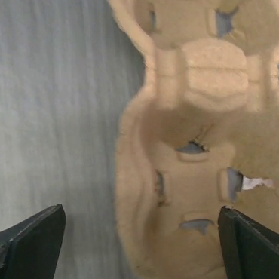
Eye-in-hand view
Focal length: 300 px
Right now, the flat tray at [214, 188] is 2.2 inches from the gripper tips.
